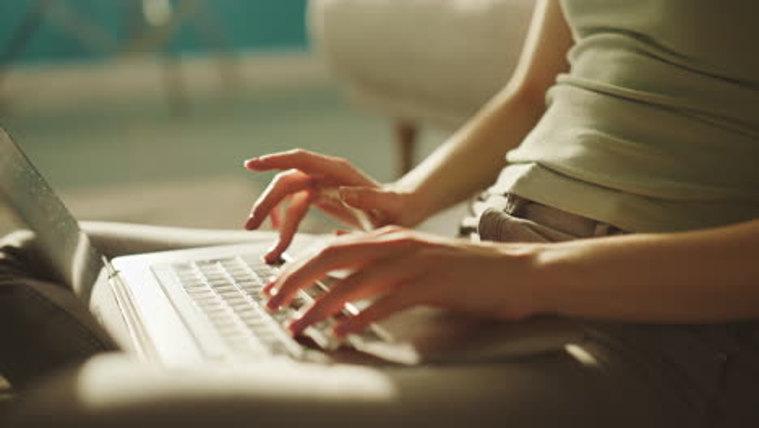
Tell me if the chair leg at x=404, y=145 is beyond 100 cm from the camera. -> Yes
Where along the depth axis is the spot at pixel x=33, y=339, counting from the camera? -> Depth: 92 cm.
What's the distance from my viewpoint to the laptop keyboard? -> Maybe 90 cm.
